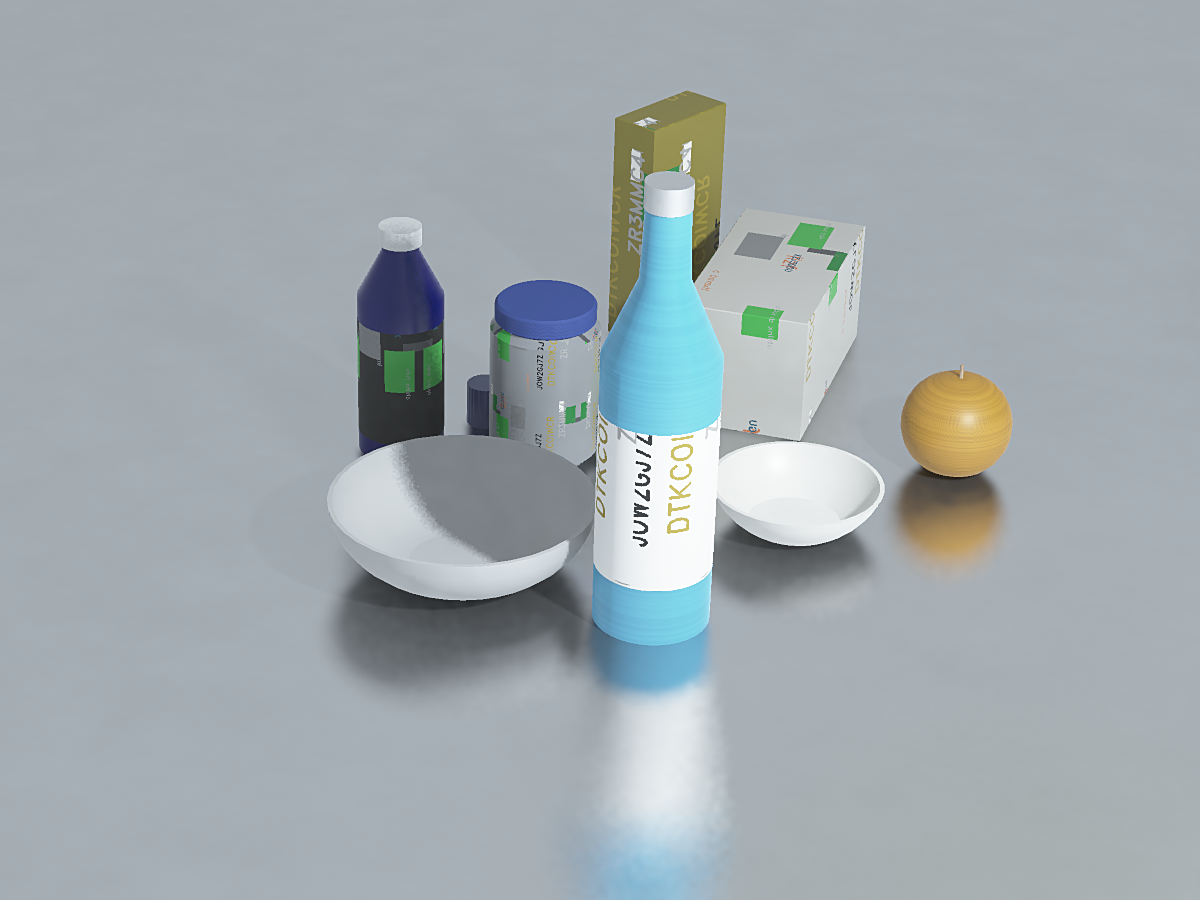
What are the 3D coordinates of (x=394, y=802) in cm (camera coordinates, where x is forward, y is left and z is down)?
(155.9, 11.8, 20.3)

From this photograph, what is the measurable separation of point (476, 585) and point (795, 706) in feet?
0.706

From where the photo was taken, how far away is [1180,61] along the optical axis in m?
2.701

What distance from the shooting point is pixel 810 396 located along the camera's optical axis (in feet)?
6.480

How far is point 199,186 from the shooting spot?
2.348 meters

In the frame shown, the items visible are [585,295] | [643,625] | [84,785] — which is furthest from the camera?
[585,295]

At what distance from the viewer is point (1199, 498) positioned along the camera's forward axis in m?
1.907

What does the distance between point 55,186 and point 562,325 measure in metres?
0.671

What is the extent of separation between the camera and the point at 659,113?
204.2 cm

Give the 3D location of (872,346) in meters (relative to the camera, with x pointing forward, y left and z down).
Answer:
(2.107, -0.212, -0.080)

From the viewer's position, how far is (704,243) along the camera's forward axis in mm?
2107

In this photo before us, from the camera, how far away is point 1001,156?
2.464 meters

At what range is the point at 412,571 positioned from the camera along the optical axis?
1702 mm

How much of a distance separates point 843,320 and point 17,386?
61.9 cm

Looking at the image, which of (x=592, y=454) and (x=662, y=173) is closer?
(x=662, y=173)

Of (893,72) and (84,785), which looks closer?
(84,785)

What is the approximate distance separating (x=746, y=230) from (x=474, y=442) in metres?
0.334
